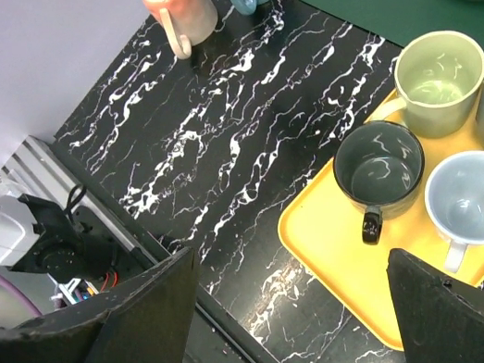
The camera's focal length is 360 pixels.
To tow the green mug at (440, 68) closer to the centre of the photo, which side of it should the rope be tied to, right or left?
Answer: left
In a 1x2 grid whose cells are indexed by increasing x, which cell contains the dark mug at (378, 164), column 1 or column 0?
Answer: column 1
